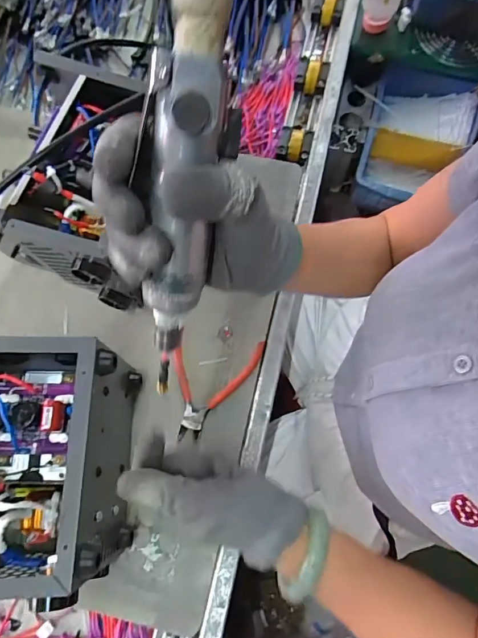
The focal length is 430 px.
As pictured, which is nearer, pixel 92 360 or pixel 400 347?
pixel 400 347

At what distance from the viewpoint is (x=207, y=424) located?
50.4cm

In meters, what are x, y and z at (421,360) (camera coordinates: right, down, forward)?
(0.120, 0.028, 0.278)

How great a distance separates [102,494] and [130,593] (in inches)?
4.49

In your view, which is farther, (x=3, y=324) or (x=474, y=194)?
(x=3, y=324)

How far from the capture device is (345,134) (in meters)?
0.653

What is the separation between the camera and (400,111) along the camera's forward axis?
0.715 m

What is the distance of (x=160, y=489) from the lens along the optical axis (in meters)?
0.304

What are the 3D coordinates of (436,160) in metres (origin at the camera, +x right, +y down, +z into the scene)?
(0.319, -0.253, 0.694)

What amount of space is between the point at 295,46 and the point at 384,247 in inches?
22.20

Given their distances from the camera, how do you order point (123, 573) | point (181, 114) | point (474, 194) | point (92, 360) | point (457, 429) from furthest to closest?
point (123, 573)
point (92, 360)
point (474, 194)
point (457, 429)
point (181, 114)

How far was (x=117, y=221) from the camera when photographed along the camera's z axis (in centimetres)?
23.3

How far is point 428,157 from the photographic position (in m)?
0.694

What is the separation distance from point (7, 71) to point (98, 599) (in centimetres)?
81.8

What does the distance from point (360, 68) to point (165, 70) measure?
1.936ft

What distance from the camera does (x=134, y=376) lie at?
19.72 inches

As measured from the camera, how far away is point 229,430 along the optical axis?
1.645 ft

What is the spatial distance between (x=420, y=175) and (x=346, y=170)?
0.405 ft

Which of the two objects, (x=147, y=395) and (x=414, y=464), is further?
(x=147, y=395)

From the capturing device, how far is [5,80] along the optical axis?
2.428 feet

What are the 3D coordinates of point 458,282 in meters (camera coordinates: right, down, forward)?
(0.139, -0.023, 0.270)

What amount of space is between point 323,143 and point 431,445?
19.00 inches

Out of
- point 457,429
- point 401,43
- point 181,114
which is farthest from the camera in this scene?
point 401,43
